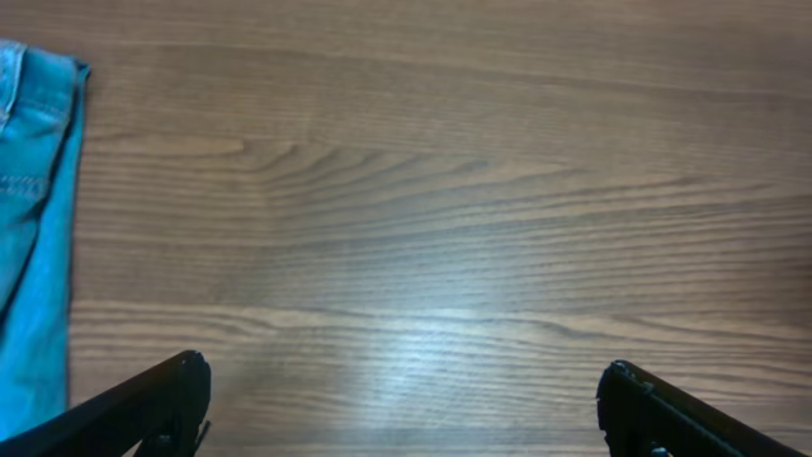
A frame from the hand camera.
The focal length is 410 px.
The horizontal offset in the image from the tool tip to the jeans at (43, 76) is 23 cm left.
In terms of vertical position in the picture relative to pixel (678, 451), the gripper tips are further up.
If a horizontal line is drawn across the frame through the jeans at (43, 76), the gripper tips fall below it.
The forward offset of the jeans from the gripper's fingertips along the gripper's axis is 20 cm.
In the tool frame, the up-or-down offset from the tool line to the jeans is 5 cm up.
